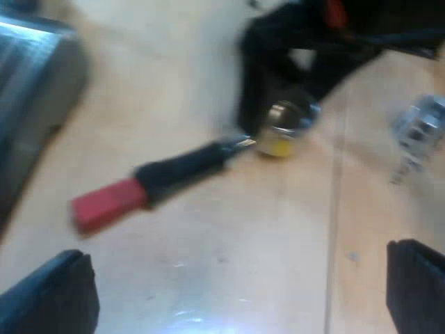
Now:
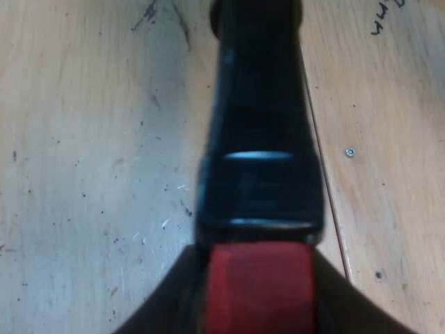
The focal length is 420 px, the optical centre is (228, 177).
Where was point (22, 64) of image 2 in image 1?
[146, 125]
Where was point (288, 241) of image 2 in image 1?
moved
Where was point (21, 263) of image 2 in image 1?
[98, 253]
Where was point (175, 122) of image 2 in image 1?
[236, 194]
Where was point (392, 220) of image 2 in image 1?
[376, 317]
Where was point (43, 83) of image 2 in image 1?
[155, 141]
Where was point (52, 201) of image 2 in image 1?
[134, 219]
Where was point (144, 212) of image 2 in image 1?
[195, 248]
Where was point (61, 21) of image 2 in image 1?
[180, 107]
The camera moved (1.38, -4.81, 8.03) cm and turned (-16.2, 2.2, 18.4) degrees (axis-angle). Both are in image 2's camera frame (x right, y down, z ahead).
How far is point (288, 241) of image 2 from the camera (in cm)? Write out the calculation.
In image 1: it moved, so can't triangulate
Depth ~ 8.9 cm
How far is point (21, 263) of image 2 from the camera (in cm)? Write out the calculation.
In image 1: (98, 253)
Lens distortion: small
Corrected for the turn = (98, 253) rotated by (16.2, -2.2, -18.4) degrees = (95, 175)
Disparity in y = 175 - 263 = -88 px
Pixels from centre = 175 - 177 = -2 px
Depth = (focal length * move down - pixels from centre * move ahead) / disparity = (420 * (-4.81) - (-2) * 8.03) / (-88) = (-2020.2 - (-16.06)) / (-88) = -2004.14 / (-88) = 22.8 cm
